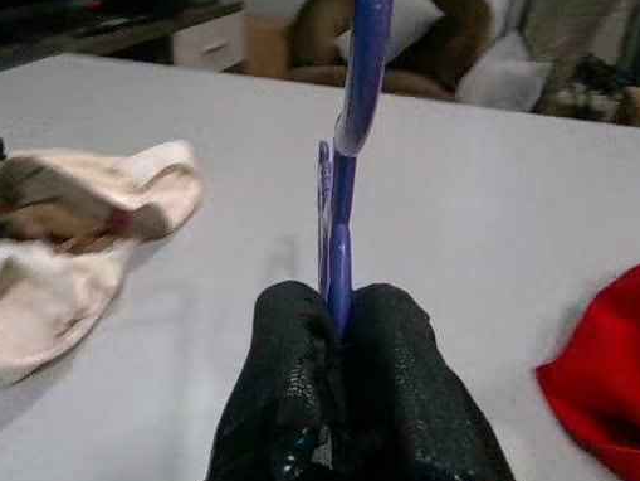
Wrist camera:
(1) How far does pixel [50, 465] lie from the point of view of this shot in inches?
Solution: 8.7 inches
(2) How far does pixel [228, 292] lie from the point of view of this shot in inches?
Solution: 13.0 inches
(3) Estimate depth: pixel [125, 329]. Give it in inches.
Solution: 11.6 inches
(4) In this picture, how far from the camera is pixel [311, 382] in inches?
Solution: 2.5 inches
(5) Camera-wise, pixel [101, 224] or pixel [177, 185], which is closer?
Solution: pixel [101, 224]
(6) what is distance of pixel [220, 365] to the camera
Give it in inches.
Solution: 10.9 inches
